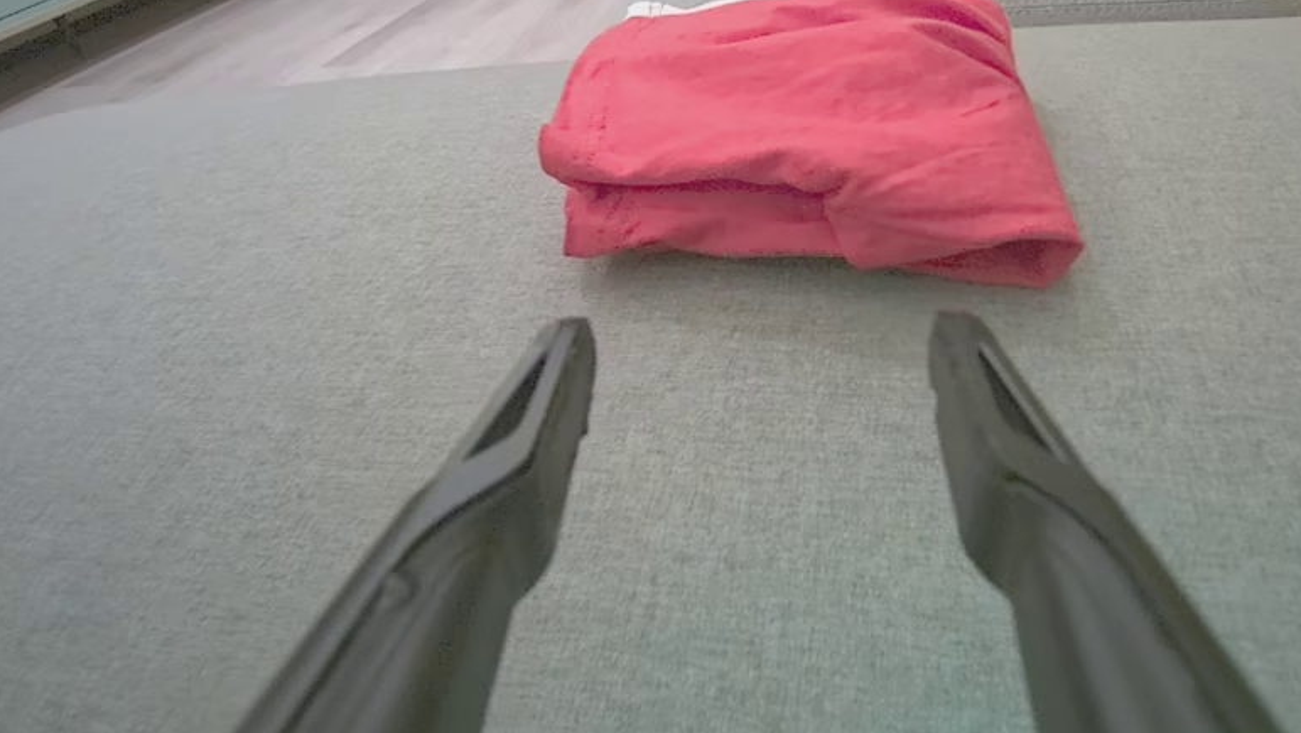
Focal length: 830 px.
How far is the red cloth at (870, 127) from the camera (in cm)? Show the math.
Physical span ≈ 15.6 cm
Opposite edges: (559, 107), (1042, 139)
Span in the image = sqrt((1042 - 559)^2 + (139 - 107)^2) = 484 px
Distance = focal length * physical span / span in the image = 830 * 15.6 / 484 = 26.8 cm
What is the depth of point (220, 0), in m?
2.477
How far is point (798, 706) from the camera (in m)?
0.160
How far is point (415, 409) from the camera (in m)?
0.232
